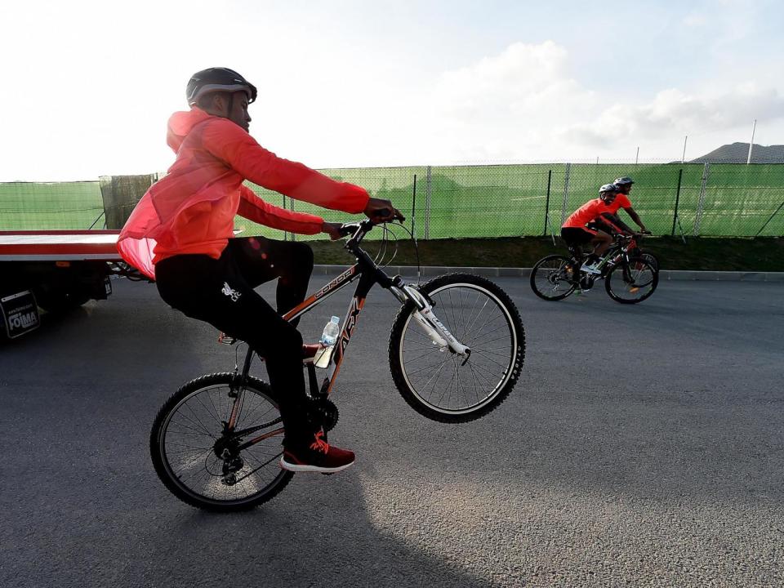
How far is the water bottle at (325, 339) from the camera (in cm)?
259.8
